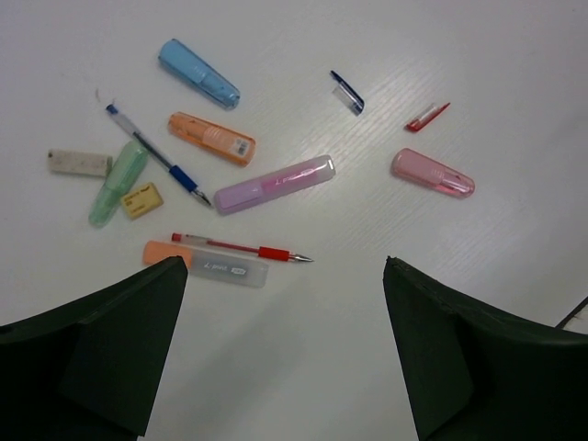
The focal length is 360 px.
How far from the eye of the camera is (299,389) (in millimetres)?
354

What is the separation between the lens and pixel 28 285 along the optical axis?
13.25 inches

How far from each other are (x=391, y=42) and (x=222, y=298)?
30.6 cm

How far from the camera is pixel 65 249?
33.9cm

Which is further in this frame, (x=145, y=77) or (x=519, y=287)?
(x=519, y=287)

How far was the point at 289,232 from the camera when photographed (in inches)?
13.93

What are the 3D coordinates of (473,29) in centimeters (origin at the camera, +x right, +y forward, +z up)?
(18.2, 36.8, 19.7)

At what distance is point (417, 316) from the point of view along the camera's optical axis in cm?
10.7

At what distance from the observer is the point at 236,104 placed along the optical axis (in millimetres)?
350

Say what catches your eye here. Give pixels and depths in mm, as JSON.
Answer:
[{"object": "red pen", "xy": [242, 248], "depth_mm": 345}, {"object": "loose stationery", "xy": [276, 185], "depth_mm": 341}]

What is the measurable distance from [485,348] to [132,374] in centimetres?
9.3

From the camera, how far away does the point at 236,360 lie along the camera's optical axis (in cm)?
35.0

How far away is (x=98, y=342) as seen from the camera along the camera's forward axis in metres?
0.086

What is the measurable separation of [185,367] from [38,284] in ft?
0.523

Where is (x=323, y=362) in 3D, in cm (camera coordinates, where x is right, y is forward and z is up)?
(2.6, 35.6, -14.0)

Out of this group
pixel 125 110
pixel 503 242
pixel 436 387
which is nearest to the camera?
pixel 436 387

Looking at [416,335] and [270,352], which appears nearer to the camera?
[416,335]

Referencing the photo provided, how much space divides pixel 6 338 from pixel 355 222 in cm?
31.2
